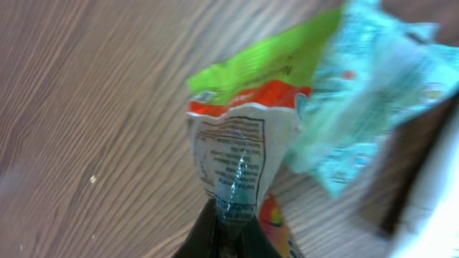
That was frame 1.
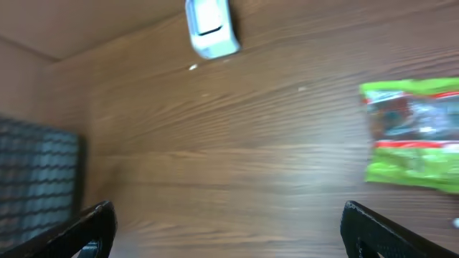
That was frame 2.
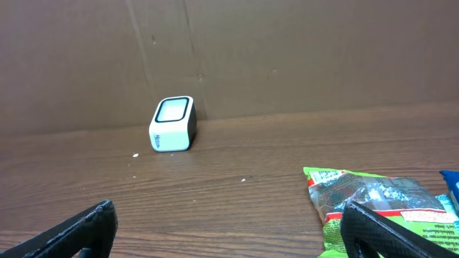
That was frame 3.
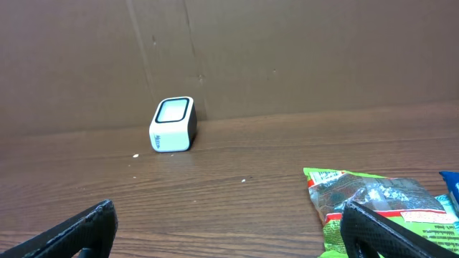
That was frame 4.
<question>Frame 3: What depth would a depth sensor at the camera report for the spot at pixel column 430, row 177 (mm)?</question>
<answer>about 336 mm</answer>
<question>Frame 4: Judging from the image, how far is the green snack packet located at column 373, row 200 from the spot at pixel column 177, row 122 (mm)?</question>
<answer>about 379 mm</answer>
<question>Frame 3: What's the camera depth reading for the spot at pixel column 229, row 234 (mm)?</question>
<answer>about 303 mm</answer>
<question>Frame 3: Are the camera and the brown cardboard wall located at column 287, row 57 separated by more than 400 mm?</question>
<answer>yes</answer>
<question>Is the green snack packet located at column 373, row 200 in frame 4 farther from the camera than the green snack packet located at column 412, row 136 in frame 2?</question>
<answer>no</answer>
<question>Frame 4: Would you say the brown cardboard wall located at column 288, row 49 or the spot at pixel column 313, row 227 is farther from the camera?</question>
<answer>the brown cardboard wall located at column 288, row 49</answer>
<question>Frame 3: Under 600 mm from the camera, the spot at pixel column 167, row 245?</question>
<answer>yes</answer>
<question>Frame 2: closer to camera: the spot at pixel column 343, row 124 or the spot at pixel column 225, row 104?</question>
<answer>the spot at pixel column 343, row 124</answer>
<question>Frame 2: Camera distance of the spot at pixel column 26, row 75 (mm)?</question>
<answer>about 877 mm</answer>
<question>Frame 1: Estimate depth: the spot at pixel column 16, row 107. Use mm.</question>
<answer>about 265 mm</answer>
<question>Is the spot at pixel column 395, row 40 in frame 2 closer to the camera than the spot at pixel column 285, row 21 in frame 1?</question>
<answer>no</answer>
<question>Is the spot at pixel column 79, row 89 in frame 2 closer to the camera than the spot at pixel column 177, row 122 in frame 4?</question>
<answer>no</answer>
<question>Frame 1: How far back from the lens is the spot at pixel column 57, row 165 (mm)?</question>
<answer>about 273 mm</answer>
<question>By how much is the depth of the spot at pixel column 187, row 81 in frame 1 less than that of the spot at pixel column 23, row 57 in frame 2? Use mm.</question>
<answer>670 mm</answer>
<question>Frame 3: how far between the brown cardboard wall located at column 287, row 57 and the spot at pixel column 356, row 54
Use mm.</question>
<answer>about 155 mm</answer>
